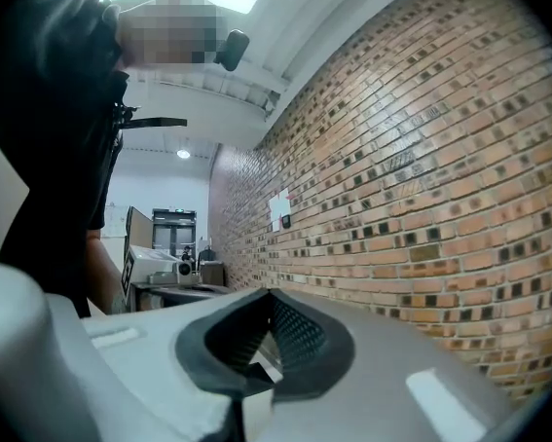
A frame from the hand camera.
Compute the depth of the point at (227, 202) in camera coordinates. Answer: About 2.82 metres
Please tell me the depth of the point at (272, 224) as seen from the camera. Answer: About 1.33 metres
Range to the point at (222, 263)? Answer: About 2.83 metres
